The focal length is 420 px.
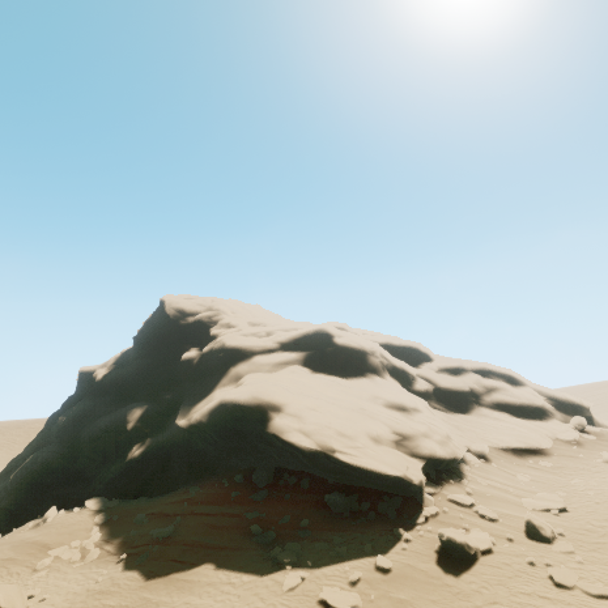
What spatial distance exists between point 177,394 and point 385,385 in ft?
54.3

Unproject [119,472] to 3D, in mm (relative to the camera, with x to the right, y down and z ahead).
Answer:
(-13188, 12245, 28724)

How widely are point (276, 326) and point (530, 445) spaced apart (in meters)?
20.9

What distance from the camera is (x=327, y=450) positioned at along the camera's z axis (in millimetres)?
20993

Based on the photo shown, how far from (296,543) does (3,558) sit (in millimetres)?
16635

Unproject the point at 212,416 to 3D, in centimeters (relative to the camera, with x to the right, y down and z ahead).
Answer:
(-593, 737, 2619)

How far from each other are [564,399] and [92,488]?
38.7 metres

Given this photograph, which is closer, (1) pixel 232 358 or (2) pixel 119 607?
(2) pixel 119 607

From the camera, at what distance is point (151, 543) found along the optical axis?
2023 centimetres

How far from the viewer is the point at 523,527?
19.5m

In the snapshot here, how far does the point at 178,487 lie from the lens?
2712cm

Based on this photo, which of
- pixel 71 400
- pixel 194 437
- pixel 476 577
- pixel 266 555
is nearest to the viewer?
pixel 476 577

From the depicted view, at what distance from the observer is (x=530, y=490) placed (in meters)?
23.9

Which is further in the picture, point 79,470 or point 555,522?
point 79,470

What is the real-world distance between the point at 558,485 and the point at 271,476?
16.0m

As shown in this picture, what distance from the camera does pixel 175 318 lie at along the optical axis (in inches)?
1681

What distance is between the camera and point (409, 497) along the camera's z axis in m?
21.0

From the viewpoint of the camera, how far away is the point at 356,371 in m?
31.4

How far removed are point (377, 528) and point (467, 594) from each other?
4.60 metres

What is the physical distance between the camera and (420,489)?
2058cm

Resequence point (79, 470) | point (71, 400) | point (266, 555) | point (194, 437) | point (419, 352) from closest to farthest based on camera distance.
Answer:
point (266, 555) → point (194, 437) → point (79, 470) → point (419, 352) → point (71, 400)

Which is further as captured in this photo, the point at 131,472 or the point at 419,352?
the point at 419,352

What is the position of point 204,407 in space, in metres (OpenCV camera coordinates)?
(-6.92, 7.31, 28.12)
